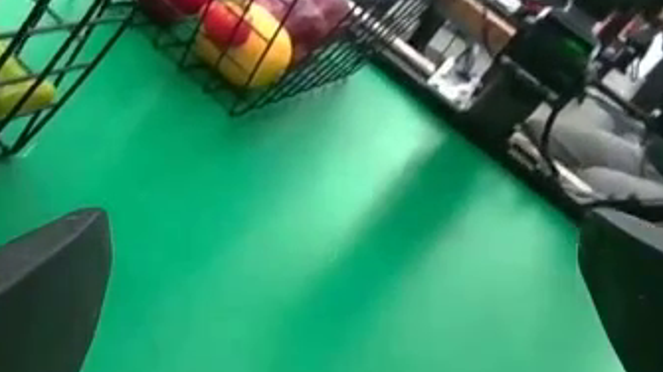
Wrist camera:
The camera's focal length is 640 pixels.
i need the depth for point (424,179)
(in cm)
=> About 54.8cm from the camera.
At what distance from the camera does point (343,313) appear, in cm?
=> Looks like 34.5cm.
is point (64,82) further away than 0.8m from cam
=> no
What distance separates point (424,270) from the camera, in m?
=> The camera is 0.431m from point (424,270).
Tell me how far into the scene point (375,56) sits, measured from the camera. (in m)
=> Somewhere near 0.706m.
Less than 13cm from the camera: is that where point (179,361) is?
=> no
